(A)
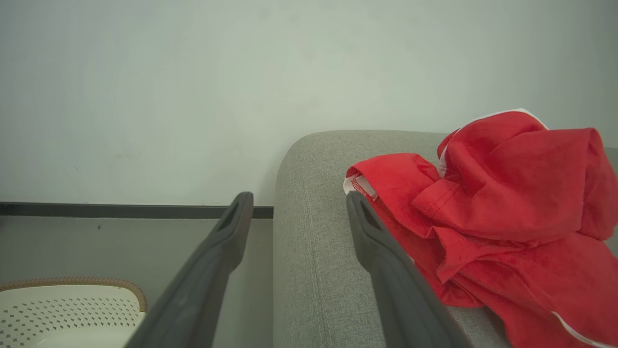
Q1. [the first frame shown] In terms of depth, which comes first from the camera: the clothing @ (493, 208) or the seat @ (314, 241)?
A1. the clothing

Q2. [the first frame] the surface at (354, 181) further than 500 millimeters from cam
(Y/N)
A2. N

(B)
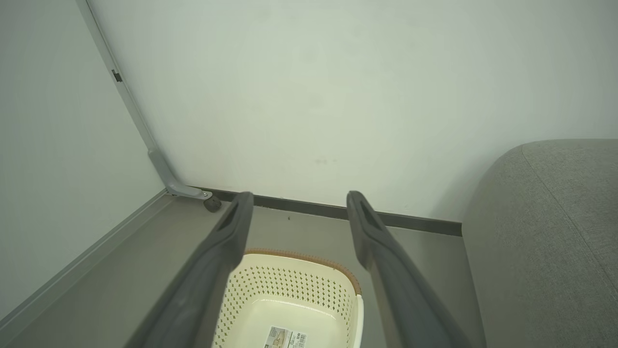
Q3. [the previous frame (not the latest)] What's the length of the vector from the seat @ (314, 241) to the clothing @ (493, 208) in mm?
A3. 162 millimeters

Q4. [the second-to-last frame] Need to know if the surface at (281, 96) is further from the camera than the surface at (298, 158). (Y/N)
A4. Y

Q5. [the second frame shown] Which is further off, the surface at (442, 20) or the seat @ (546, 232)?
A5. the surface at (442, 20)

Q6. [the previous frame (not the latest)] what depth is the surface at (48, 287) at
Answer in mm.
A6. 367 millimeters

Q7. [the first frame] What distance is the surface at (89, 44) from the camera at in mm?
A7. 390 millimeters

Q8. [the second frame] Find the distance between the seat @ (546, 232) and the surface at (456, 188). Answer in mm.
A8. 312 millimeters

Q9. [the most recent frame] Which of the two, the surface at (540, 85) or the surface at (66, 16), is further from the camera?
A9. the surface at (66, 16)

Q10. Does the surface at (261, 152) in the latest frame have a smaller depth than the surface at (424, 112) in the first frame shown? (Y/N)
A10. N

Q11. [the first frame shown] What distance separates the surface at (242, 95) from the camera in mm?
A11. 465 millimeters

